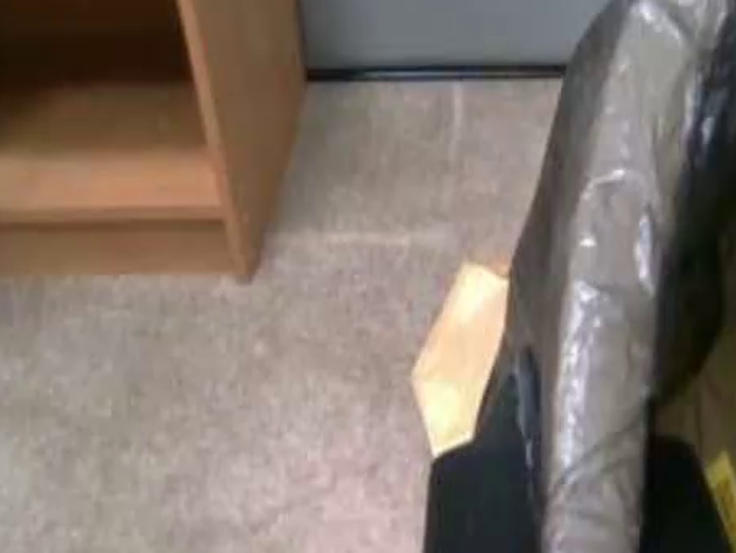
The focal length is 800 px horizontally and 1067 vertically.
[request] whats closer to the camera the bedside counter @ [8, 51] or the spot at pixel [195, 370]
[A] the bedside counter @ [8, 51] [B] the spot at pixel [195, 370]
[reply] B
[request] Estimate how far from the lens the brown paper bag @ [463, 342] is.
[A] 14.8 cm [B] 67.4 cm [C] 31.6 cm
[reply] B
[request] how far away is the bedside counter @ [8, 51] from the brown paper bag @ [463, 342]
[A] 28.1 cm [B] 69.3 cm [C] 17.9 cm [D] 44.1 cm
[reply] B
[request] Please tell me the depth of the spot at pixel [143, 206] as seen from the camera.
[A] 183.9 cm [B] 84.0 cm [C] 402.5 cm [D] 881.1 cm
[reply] B
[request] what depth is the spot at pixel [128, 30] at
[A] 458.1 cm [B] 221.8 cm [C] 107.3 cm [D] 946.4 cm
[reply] C
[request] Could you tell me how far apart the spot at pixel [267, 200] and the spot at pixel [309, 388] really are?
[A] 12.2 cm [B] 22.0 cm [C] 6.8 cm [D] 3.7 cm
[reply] B
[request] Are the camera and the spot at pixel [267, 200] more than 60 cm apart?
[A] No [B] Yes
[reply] B
